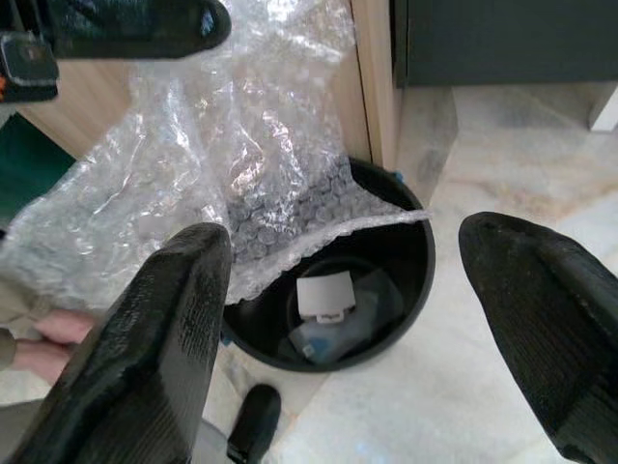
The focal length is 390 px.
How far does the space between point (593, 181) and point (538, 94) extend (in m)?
0.226

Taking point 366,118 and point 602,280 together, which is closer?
point 602,280

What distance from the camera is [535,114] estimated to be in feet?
2.640

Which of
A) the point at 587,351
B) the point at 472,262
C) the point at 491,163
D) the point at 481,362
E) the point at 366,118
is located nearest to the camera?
the point at 587,351

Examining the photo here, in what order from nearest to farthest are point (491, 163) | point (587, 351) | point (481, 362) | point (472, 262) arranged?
point (587, 351)
point (472, 262)
point (481, 362)
point (491, 163)

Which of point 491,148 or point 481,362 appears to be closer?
point 481,362

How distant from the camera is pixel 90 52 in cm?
14.4

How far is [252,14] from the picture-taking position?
0.185 metres

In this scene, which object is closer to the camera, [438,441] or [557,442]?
[557,442]

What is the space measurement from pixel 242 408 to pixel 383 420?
229 millimetres

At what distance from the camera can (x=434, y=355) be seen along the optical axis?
0.645 m

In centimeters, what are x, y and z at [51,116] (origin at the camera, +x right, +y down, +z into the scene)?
(-41.9, -18.1, 64.3)

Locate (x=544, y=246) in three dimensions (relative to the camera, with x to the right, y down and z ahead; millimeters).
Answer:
(43, 4, 71)

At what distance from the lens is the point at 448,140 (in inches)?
32.23

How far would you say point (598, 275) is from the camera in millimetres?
64

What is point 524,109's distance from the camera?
32.11 inches

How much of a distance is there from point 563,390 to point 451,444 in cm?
63.3

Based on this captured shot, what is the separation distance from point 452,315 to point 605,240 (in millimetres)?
300

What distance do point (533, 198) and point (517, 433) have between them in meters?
0.408

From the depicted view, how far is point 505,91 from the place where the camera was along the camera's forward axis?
84.0cm

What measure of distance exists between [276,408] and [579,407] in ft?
2.094

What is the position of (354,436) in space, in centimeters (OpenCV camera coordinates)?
(7.8, 33.6, 62.2)

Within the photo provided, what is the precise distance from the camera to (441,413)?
609 millimetres
